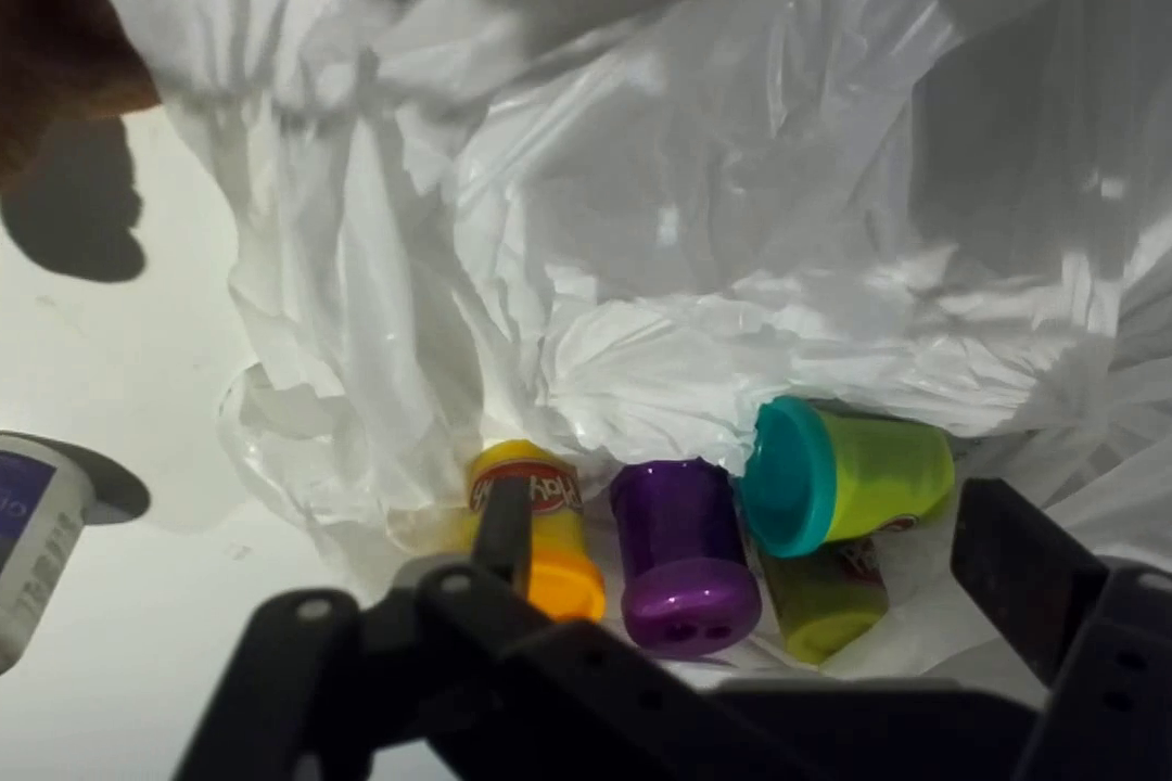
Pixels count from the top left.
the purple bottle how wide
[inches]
1.6 inches.
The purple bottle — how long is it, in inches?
2.6 inches.
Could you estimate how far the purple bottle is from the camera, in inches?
10.1 inches.
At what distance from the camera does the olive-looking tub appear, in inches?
10.1 inches.
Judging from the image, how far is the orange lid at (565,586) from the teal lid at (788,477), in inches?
3.0 inches.
